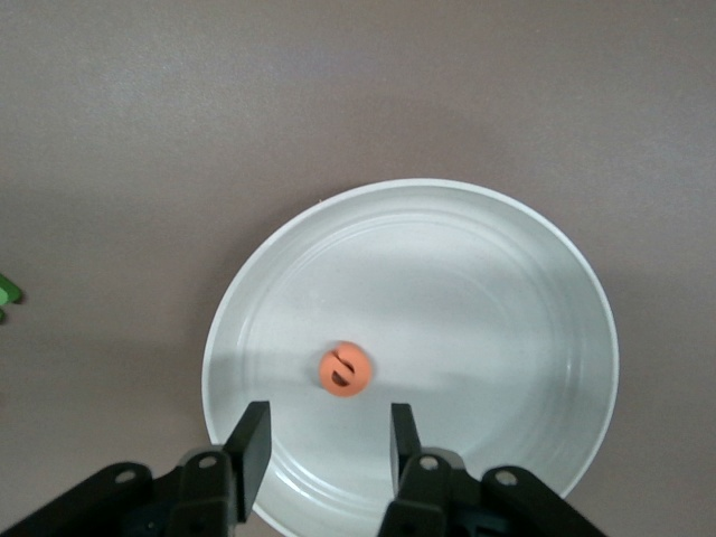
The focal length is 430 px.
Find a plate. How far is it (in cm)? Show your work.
Location: (473, 307)
Endpoints: (203, 396), (609, 309)
Span in pixels = √((609 − 203)² + (396 − 309)²) = 415 px
Real span ≈ 19.2 cm
Depth = focal length × real span / span in pixels = 430 × 19.2 / 415 = 19.9 cm
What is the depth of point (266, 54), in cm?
19.6
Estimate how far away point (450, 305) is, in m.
0.22
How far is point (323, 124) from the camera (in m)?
0.20
